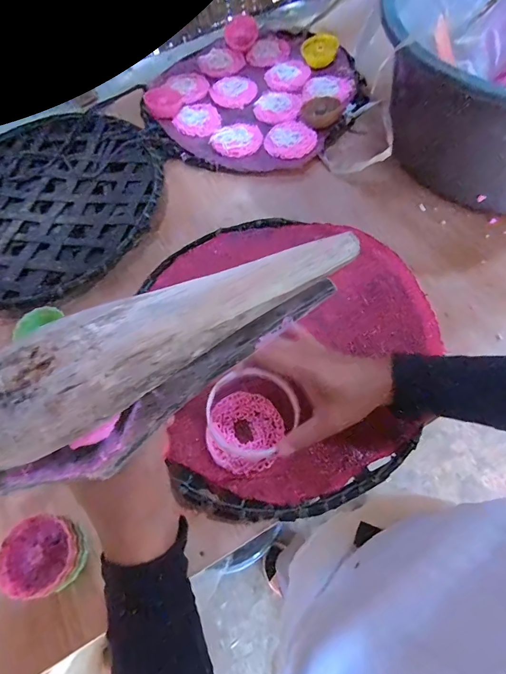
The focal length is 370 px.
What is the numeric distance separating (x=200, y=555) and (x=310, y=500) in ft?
0.383

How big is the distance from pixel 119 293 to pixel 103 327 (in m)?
0.333

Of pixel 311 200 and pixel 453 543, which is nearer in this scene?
pixel 453 543

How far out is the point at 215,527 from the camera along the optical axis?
0.364m

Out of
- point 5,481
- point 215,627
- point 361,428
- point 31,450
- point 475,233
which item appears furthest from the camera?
point 215,627

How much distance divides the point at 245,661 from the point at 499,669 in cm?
113.1

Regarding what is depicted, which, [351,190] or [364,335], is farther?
[351,190]

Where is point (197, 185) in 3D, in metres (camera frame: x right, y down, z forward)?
(-0.083, -0.228, 0.561)

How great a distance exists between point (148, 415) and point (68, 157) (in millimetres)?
546

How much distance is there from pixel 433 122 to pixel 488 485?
1.117m

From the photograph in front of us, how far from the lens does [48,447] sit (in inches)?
6.45

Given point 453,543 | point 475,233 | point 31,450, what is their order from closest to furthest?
1. point 31,450
2. point 453,543
3. point 475,233

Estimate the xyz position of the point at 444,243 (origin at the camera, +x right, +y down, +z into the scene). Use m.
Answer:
(0.252, -0.123, 0.493)

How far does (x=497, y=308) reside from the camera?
44.0 centimetres

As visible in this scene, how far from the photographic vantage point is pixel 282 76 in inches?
25.10

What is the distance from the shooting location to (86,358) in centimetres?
16.8

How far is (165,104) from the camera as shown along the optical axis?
62.1 centimetres

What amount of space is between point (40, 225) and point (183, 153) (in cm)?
23.7

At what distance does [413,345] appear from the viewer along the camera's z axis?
414 mm

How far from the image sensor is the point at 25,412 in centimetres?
16.2

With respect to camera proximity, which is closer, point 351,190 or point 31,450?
point 31,450

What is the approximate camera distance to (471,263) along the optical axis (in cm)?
47.3

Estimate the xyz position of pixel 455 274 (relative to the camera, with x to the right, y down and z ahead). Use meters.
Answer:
(0.254, -0.078, 0.469)
